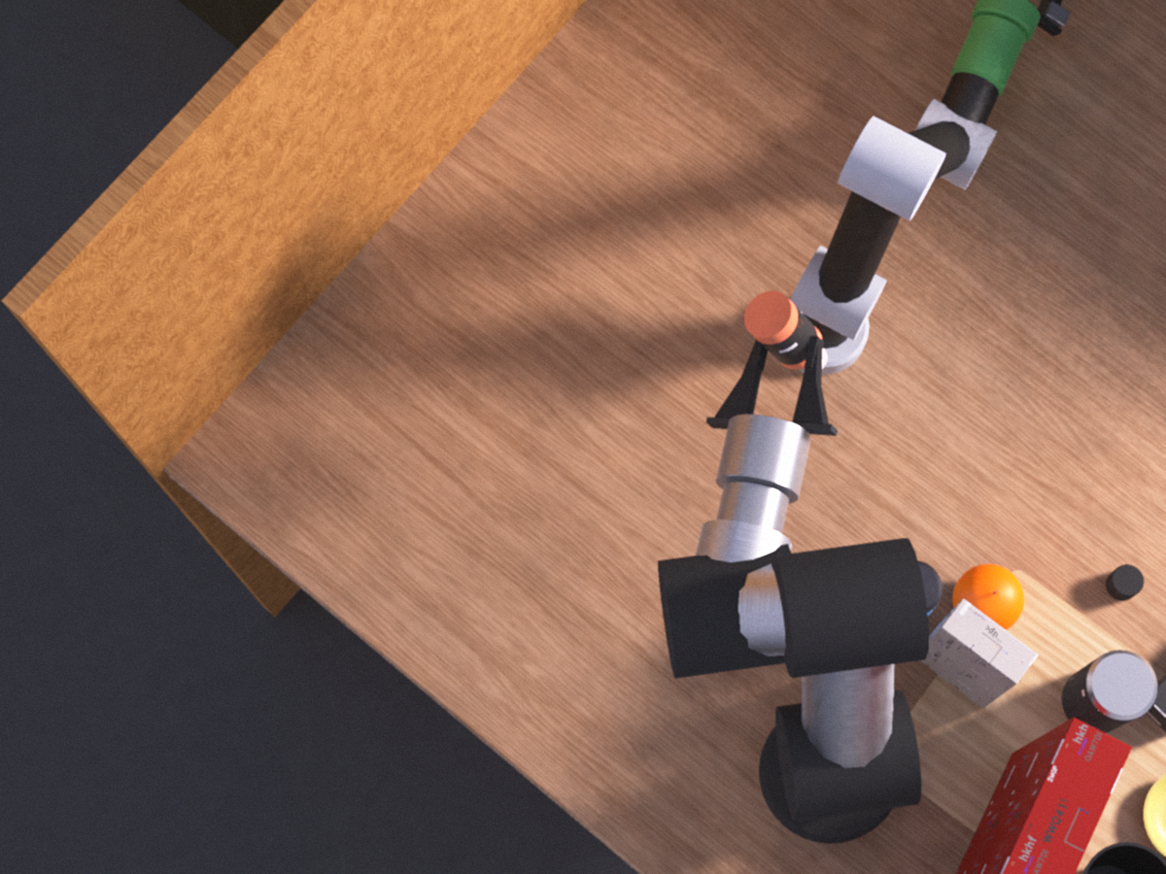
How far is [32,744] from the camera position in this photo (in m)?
3.005

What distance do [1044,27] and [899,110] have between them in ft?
0.557

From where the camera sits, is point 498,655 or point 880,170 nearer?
point 880,170

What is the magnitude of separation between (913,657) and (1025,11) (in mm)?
757

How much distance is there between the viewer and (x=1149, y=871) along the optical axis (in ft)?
6.766

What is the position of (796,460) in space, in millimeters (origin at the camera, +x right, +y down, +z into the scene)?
(187, 21, 1925)

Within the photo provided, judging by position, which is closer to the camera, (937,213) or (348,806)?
(937,213)

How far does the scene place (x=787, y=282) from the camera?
2.269 metres

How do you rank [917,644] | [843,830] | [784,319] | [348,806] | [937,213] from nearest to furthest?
[917,644], [784,319], [843,830], [937,213], [348,806]

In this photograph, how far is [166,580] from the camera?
3060 millimetres

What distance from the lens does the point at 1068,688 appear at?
2.128 m

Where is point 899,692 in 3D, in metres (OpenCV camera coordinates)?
(0.285, 0.231, 1.974)

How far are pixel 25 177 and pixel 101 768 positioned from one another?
2.874ft

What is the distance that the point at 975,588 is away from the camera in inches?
83.69

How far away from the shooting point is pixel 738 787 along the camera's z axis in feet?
7.025

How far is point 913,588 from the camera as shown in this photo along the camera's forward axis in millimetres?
1795

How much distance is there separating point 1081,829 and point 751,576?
1.146 ft
